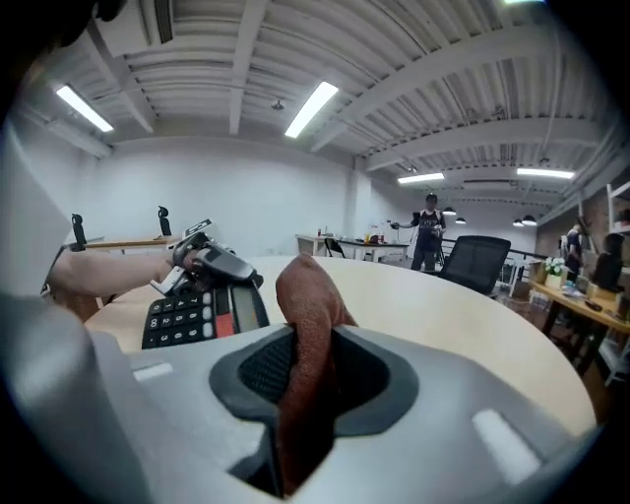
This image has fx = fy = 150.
foreground pick, the surface at 333,136 vs the surface at 451,207 = The surface at 333,136
real distance the surface at 308,323 to the surface at 298,126 = 2.57 metres
depth to the surface at 196,219 = 2.46 metres
